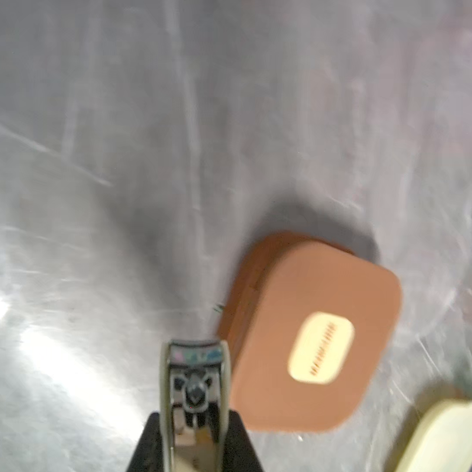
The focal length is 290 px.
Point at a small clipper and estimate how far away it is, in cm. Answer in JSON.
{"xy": [189, 417], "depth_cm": 7.4}
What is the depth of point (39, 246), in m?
0.129
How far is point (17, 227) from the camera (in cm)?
12.5
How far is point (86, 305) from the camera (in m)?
0.143
